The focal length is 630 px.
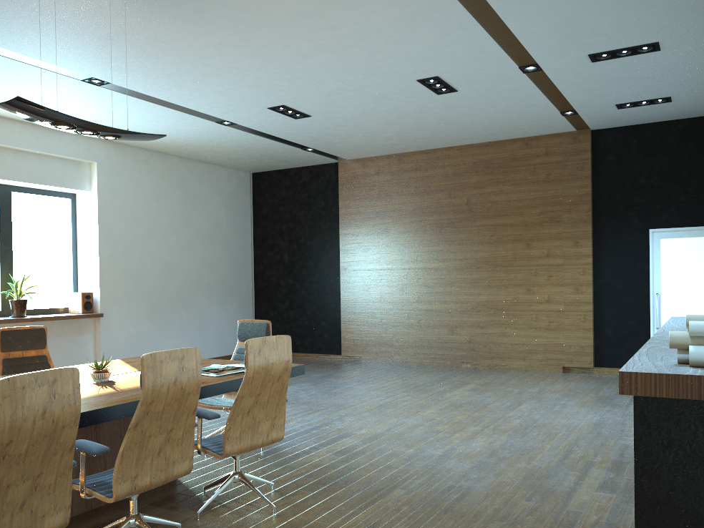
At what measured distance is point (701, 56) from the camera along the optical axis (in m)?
6.61

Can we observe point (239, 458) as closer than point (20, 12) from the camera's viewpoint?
Yes

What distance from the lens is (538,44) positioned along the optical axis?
6.19m

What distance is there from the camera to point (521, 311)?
397 inches

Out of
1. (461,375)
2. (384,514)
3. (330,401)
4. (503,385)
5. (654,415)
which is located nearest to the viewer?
(654,415)

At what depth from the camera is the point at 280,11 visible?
535 centimetres

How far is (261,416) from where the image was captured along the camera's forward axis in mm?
4056

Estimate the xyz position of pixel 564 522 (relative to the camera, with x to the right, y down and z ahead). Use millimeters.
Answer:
(1269, 1541, 3712)

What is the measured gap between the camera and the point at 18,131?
8636 mm

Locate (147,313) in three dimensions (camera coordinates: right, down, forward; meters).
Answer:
(-3.38, 0.82, 10.46)

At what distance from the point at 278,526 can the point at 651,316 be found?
7.37 meters

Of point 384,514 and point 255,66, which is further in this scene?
point 255,66

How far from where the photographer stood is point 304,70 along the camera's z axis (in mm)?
6822

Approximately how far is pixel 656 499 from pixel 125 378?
12.5 feet

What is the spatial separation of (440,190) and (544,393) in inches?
164

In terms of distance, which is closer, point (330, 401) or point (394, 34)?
point (394, 34)

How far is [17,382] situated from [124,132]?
8.44 ft

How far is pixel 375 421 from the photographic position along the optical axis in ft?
21.4

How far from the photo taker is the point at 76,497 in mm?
3970

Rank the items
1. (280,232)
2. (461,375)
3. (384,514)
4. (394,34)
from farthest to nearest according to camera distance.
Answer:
(280,232)
(461,375)
(394,34)
(384,514)

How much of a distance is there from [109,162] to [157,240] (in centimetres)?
151

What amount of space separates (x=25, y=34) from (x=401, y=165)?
663 cm

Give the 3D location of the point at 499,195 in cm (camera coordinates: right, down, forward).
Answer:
(239, -110, 1031)
